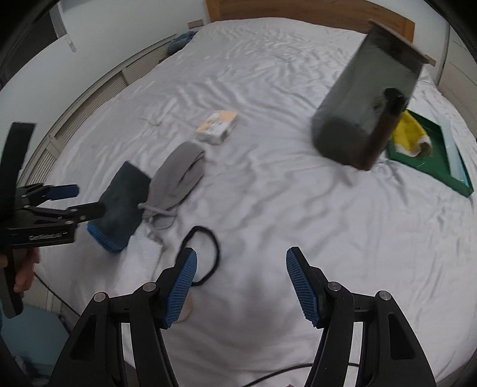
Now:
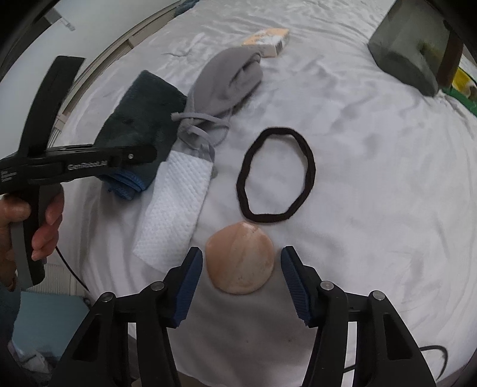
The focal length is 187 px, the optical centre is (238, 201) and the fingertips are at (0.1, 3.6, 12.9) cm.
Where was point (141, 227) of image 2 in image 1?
[118, 275]
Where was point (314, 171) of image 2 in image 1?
[220, 257]
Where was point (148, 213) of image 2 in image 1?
[123, 267]
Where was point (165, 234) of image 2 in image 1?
[133, 282]
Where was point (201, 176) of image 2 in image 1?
[155, 253]
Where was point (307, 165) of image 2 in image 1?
[216, 253]
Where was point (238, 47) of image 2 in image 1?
[190, 141]
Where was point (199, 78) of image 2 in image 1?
[158, 176]
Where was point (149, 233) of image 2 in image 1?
[123, 280]
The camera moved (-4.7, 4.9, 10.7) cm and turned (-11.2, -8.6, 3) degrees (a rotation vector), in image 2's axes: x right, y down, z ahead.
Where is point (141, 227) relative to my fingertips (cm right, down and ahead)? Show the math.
Match in image 1: (118, 275)
Lens distortion: too large to triangulate
Estimated depth ≈ 16.7 cm
Right of the camera ≈ -9.6 cm
Down from the camera ≈ 2.6 cm
Offset = (right, down, depth) - fingertips = (-9.6, 2.6, 16.7) - (0.1, 3.6, 12.9) = (-9.7, -1.0, 3.8) cm
Would closing now pinch that exact spot? no
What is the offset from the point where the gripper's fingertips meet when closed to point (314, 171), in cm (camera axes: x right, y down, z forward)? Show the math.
Match in image 1: (220, 257)
Lens distortion: too large to triangulate
Estimated depth ≈ 14.2 cm
Right of the camera ≈ 6.2 cm
Down from the camera ≈ -2.4 cm
Offset = (right, down, depth) - fingertips = (6.2, -2.4, 14.2) - (0.1, 3.6, 12.9) = (6.1, -6.0, 1.3) cm
Would closing now pinch that exact spot? no
